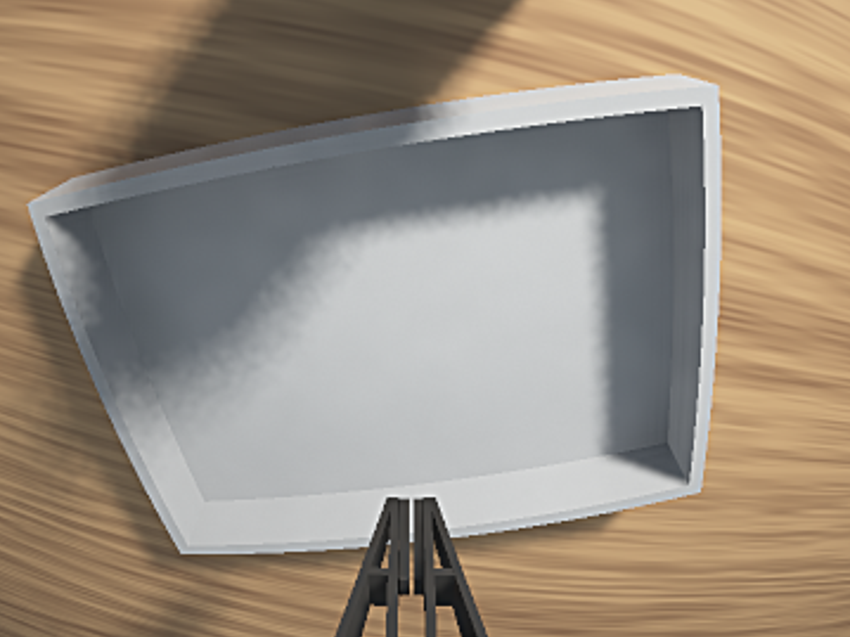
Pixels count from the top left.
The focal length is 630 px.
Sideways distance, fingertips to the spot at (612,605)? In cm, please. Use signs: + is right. 9.5
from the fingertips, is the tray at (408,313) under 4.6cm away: nope
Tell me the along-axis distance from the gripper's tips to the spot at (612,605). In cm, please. 8.3
